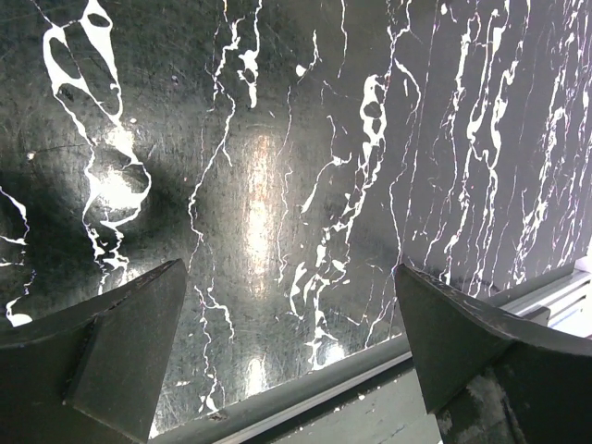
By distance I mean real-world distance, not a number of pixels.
The vector from the spot at pixel (x=179, y=39) to the spot at pixel (x=409, y=32) has a length of 15.7 centimetres.
The spot at pixel (x=318, y=47) sits 19.7 centimetres from the camera.
The distance of the spot at pixel (x=246, y=47) from the spot at pixel (x=389, y=315) is about 22.6 centimetres.
The camera is separated from the spot at pixel (x=124, y=390) by 9.5 centimetres.
The spot at pixel (x=318, y=47) and the spot at pixel (x=124, y=390) are 18.4 centimetres apart.
From the lens, the spot at pixel (x=389, y=315) is about 29.7 centimetres away.
In this image, the depth of the spot at pixel (x=246, y=47) is roughly 17.3 centimetres.
